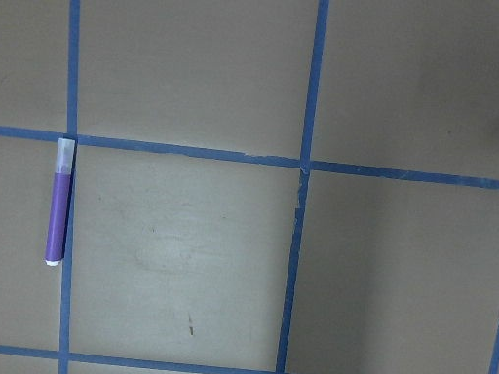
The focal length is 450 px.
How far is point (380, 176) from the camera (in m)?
0.472
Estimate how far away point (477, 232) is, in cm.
48.4
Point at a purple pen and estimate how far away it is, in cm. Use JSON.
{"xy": [62, 180], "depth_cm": 46.4}
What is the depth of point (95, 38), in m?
0.446
